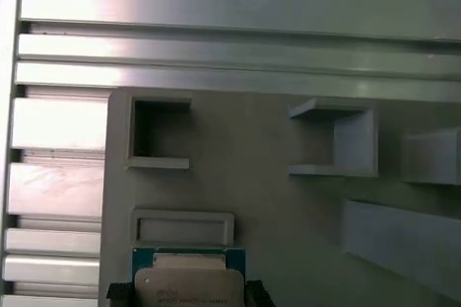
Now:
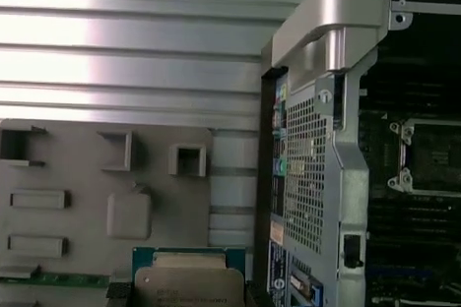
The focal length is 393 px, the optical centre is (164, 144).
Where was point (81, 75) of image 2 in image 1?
[245, 15]
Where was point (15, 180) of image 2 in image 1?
[137, 194]
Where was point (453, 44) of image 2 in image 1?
out of view
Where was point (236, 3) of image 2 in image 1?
out of view
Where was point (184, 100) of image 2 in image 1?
[418, 60]
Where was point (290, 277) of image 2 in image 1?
out of view
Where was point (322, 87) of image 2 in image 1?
out of view
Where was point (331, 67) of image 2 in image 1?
out of view
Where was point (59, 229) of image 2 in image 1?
hidden
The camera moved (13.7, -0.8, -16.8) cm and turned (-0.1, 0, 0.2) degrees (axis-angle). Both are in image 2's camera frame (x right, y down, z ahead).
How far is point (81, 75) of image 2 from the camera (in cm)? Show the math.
Match in image 1: (245, 15)
Lens distortion: small
Corrected for the turn = (245, 15) rotated by (0.1, 0, -0.2) degrees = (245, 14)
Parallax in x = 245 - 81 = 164 px
Pixels from centre = 245 - 164 = 81 px
Depth = (focal length * move right - pixels from centre * move ahead) / parallax = (393 * 13.7 - 81 * (-16.8)) / 164 = (5384.1 - (-1360.8)) / 164 = 6744.9 / 164 = 41.1 cm
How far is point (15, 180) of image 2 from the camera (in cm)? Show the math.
Match in image 1: (137, 194)
Lens distortion: small
Corrected for the turn = (137, 194) rotated by (0.1, 0, -0.2) degrees = (137, 193)
Parallax in x = 137 - 15 = 122 px
Pixels from centre = 137 - 164 = -27 px
Depth = (focal length * move right - pixels from centre * move ahead) / parallax = (393 * 13.7 - (-27) * (-16.8)) / 122 = (5384.1 - 453.6) / 122 = 4930.5 / 122 = 40.4 cm
